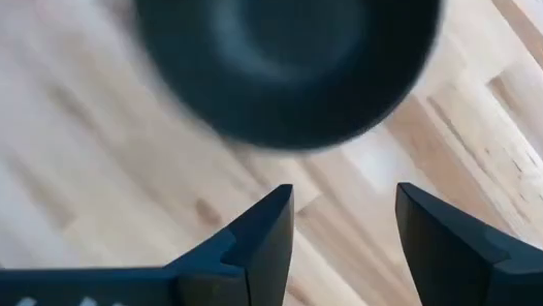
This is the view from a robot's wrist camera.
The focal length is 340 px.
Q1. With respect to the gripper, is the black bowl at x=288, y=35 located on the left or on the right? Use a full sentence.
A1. The lateral correction needed for the black bowl at x=288, y=35 is to the left.

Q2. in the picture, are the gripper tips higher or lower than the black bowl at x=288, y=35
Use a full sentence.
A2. The gripper tips are lower in the picture.

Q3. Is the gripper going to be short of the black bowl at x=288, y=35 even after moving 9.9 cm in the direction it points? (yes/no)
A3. yes

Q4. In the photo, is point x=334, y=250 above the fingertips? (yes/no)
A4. No.

